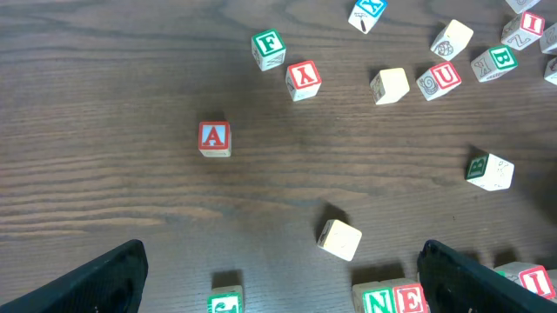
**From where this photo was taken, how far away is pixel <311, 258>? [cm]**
It's 29.5 cm away.

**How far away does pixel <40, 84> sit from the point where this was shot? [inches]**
Roughly 12.4 in from the viewpoint.

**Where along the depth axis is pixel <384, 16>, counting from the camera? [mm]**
The camera is 375 mm from pixel <384, 16>.

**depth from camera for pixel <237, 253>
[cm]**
It's 28.9 cm away.

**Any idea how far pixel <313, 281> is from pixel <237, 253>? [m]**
Approximately 0.084 m.

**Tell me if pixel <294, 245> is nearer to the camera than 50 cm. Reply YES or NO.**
YES

